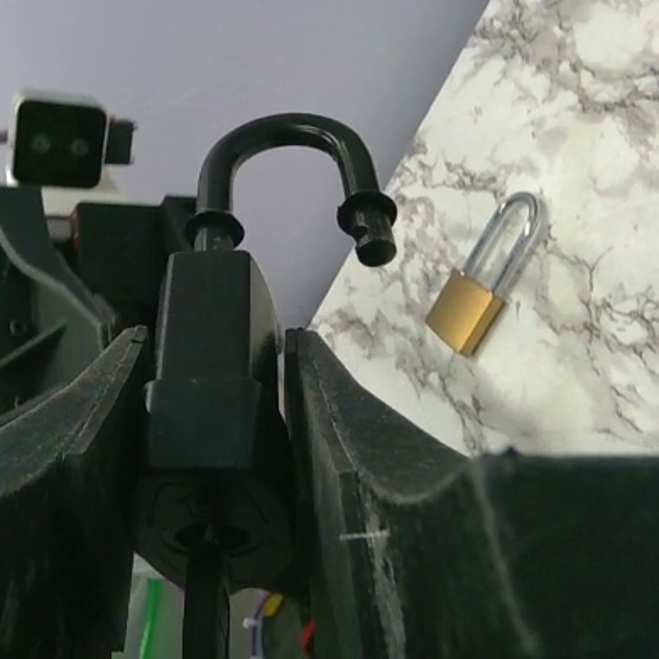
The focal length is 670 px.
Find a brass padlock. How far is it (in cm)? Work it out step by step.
Location: (465, 308)
Edges: (446, 344), (530, 193)
Size in pixels = √((530 - 446)² + (344 - 193)²) = 173 px
Physical size ≈ 11.6 cm
Distance from the camera = focal length · physical size / size in pixels = 670 · 11.6 / 173 = 44.9 cm
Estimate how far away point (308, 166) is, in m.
0.70
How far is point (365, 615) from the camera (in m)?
0.06
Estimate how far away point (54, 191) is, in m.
0.31
